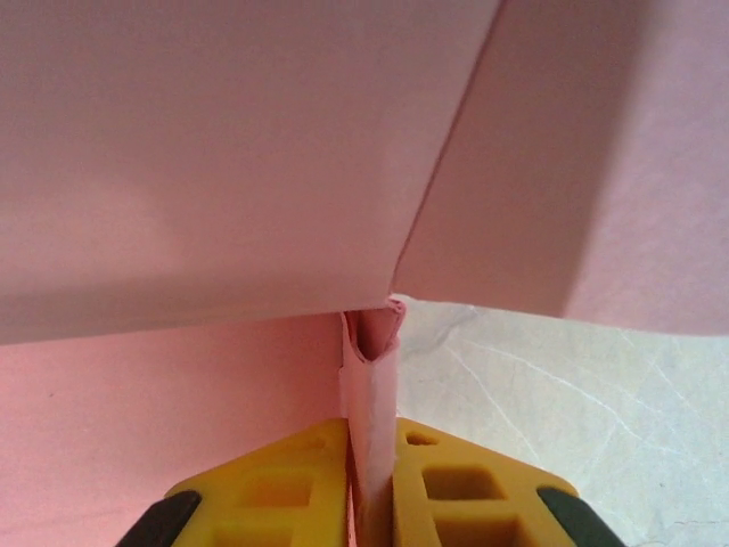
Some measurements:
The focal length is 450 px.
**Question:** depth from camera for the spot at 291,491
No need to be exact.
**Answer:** As far as I can tell, the spot at 291,491 is 7 centimeters from the camera.

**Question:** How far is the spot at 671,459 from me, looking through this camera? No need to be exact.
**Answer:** In this image, the depth of the spot at 671,459 is roughly 13 centimeters.

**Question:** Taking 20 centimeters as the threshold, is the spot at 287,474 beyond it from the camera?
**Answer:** No

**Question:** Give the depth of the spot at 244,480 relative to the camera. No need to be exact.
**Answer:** The spot at 244,480 sits 7 centimeters from the camera.

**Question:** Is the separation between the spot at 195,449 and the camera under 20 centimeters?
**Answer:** Yes

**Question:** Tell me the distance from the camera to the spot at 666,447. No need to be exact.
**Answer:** The spot at 666,447 appears at a camera distance of 13 centimeters.

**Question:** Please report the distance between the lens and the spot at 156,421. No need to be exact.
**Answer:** The camera is separated from the spot at 156,421 by 10 centimeters.

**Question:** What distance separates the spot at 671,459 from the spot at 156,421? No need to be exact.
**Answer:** The spot at 671,459 and the spot at 156,421 sit about 15 centimeters from each other.

